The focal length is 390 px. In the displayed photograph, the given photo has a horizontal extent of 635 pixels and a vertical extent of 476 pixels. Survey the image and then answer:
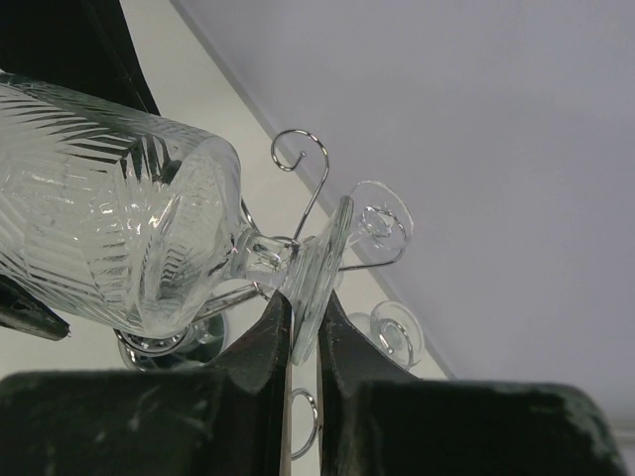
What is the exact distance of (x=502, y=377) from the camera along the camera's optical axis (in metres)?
0.758

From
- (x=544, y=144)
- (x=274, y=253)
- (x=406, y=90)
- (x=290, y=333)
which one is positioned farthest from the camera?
(x=406, y=90)

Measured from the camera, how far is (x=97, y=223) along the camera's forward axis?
9.5cm

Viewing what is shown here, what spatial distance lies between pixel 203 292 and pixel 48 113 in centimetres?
6.5

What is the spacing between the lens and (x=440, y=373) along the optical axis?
79.9cm

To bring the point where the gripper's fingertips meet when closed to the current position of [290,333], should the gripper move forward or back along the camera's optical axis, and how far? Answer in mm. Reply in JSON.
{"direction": "back", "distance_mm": 52}

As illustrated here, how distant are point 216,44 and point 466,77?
1.619 feet

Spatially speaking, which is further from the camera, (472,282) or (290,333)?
(472,282)

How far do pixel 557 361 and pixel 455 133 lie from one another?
1.423 feet

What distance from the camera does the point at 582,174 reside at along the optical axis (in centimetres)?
49.8

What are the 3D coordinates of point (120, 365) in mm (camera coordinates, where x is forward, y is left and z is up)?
(494, 252, -159)

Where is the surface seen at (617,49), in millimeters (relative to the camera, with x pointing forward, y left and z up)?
(420, -327, 210)

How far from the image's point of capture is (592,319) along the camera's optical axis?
58.9cm

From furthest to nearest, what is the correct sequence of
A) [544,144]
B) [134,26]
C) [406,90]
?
[134,26], [406,90], [544,144]

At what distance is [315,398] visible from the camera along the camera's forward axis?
40 millimetres

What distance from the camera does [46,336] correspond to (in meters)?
0.121

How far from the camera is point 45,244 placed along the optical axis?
3.82 inches

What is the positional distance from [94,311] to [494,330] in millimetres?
734

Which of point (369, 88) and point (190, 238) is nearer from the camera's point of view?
point (190, 238)

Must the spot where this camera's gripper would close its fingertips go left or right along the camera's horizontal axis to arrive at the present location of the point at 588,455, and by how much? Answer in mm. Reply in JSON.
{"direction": "right", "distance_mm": 25}

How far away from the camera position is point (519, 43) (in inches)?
18.45

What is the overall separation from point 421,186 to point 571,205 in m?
0.219

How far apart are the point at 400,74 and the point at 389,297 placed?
42.1 cm

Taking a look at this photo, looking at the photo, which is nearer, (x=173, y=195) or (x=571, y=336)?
(x=173, y=195)

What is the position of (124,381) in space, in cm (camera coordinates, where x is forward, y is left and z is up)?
(3.3, 1.7, -1.2)

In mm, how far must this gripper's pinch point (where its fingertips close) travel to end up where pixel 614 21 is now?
485

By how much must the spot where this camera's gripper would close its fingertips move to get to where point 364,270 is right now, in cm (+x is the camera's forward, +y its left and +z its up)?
(62.8, -9.8, -3.7)
